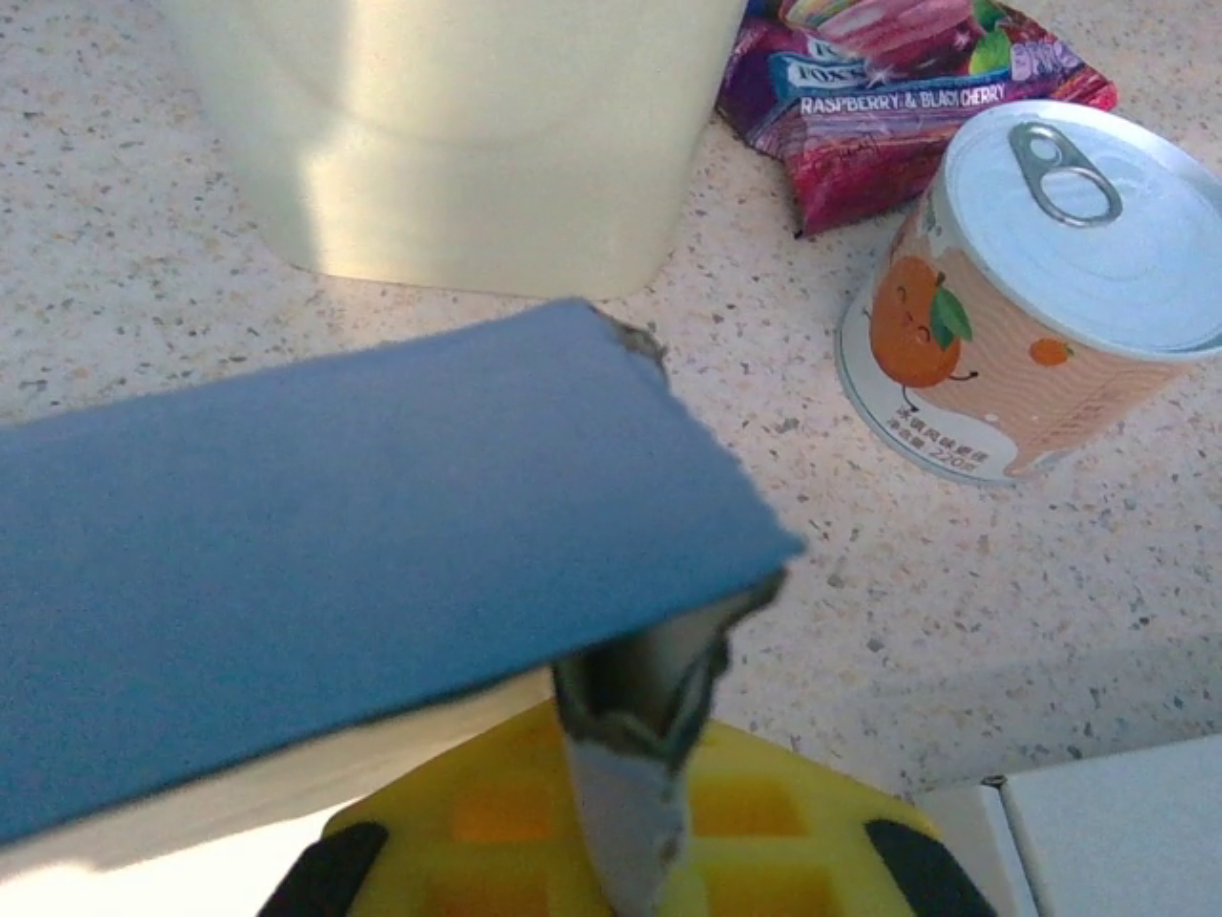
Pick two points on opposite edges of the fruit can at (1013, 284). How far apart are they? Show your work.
Real size ≈ 6.6 cm
Edges: (907, 217), (1167, 381)
Size in pixels = √((1167 - 907)² + (381 - 217)²) = 307 px
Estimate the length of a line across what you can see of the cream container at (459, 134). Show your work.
Real size ≈ 11.1 cm
Edges: (226, 149), (695, 149)
Size in pixels = 695 - 226 = 469 px
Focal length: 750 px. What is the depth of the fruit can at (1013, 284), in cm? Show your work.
Depth = focal length × real size / size in pixels = 750 × 6.6 / 307 = 16.1 cm
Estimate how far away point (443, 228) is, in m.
0.185
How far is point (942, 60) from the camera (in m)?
0.235
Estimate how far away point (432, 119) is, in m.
0.156
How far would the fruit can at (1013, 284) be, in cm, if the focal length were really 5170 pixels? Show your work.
Depth = focal length × real size / size in pixels = 5170 × 6.6 / 307 = 111.1 cm
